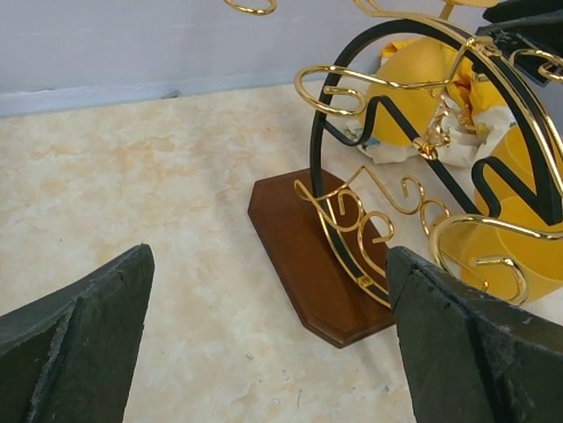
depth at point (310, 109): 0.65 m.
3D distance between point (163, 271) and point (22, 274): 0.14 m.
point (22, 274) distance from viewpoint: 0.43 m.
less depth (point (533, 2) vs point (123, 74)): Point (533, 2).
sensor-to-point (160, 204) distance: 0.51 m.
point (163, 271) observed depth: 0.46 m.
viewer distance to point (314, 231): 0.51 m.
